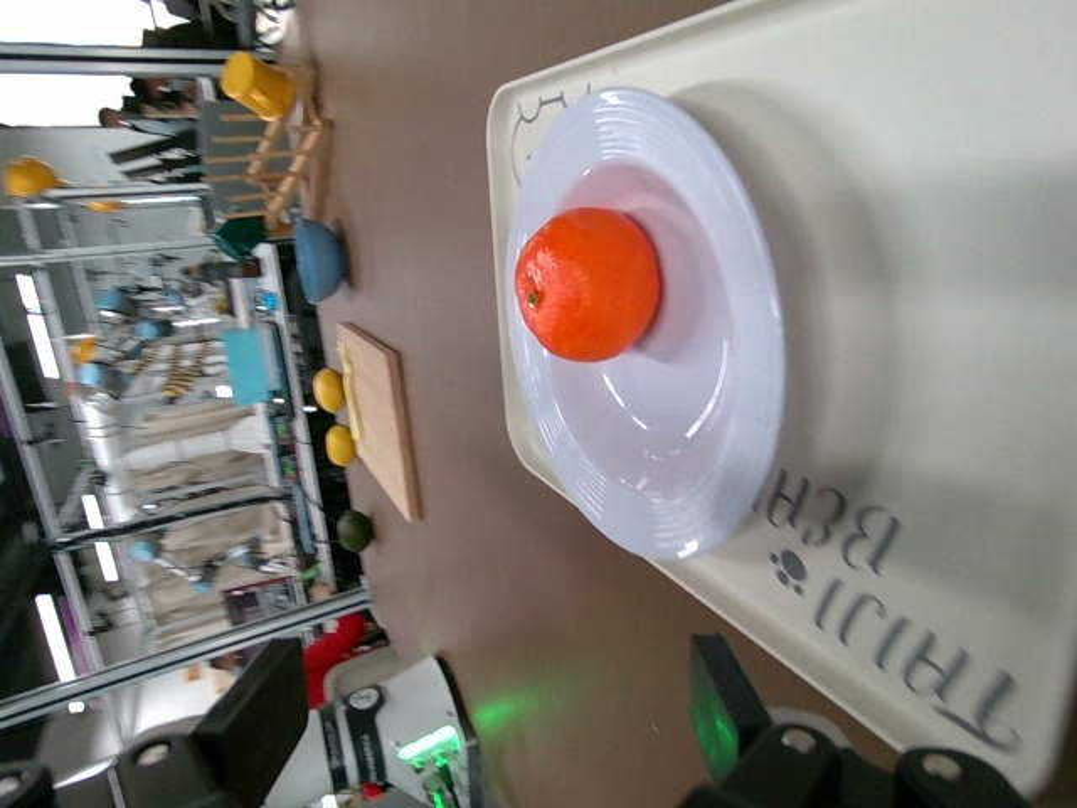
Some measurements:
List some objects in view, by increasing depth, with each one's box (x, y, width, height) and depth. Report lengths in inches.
orange tangerine: [515, 207, 146, 155]; 11.7 in
white plate: [505, 88, 279, 471]; 13.8 in
yellow mug: [220, 52, 76, 69]; 36.9 in
wooden cutting board: [337, 323, 84, 199]; 37.5 in
blue bowl: [294, 217, 53, 88]; 39.0 in
yellow lemon: [313, 367, 32, 45]; 47.2 in
yellow lemon: [325, 424, 30, 44]; 49.2 in
green avocado: [337, 510, 37, 44]; 51.0 in

